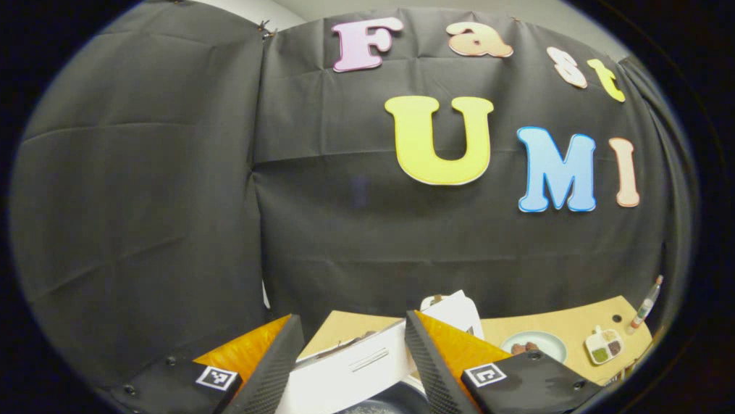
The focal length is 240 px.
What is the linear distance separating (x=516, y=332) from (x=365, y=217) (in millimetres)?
656

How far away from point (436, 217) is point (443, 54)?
0.675 metres

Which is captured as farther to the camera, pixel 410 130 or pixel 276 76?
pixel 276 76

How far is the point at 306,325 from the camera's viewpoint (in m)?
0.856

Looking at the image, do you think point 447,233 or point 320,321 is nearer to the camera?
point 447,233

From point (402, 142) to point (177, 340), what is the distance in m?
1.042

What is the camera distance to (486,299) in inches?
27.63

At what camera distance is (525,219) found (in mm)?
633

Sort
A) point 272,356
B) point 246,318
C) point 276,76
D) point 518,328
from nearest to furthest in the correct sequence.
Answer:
1. point 272,356
2. point 518,328
3. point 246,318
4. point 276,76

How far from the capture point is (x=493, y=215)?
657mm

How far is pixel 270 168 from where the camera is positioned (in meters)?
0.821

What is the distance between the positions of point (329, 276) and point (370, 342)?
697 mm

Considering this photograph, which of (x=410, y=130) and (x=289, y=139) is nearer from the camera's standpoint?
(x=410, y=130)

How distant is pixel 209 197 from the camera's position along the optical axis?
64.7 cm

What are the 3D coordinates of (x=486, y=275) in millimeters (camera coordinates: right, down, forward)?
(414, 258, 690)

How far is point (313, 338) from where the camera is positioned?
0.593 m

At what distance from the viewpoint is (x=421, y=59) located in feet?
2.152

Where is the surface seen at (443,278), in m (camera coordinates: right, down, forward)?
(0.261, 0.268, 0.718)

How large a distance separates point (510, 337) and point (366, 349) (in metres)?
0.616

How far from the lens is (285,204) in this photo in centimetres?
81.0

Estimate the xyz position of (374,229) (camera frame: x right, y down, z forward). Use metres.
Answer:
(0.021, 0.081, 0.735)

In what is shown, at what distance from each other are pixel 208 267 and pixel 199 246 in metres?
0.092

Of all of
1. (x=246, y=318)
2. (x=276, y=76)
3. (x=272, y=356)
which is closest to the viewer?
(x=272, y=356)
